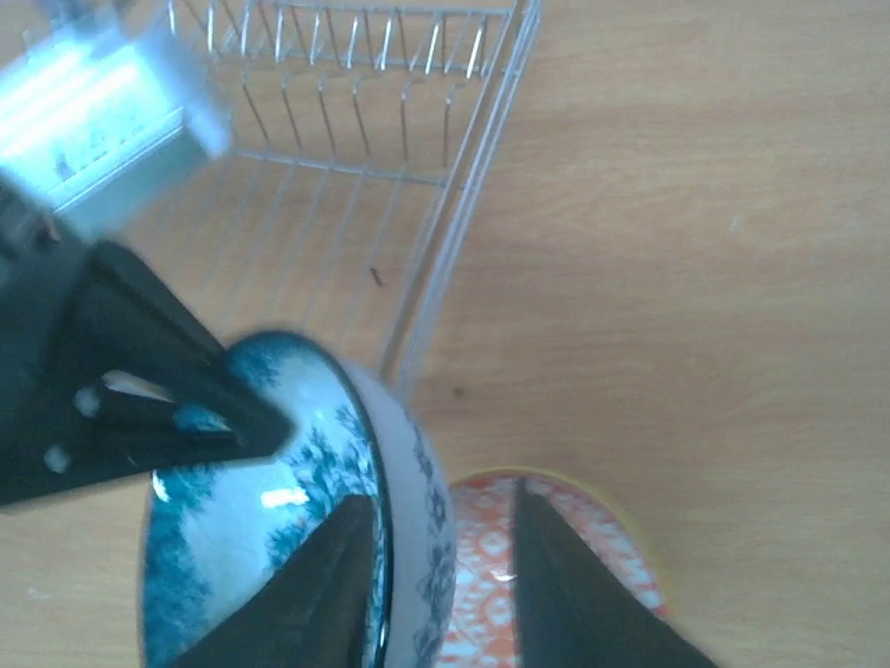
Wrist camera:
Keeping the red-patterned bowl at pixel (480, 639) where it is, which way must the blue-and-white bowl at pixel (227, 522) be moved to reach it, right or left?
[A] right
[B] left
[A]
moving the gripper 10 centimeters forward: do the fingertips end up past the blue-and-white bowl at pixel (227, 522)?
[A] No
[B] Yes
[B]
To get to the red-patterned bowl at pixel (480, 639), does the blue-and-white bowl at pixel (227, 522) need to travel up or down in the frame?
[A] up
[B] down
[B]
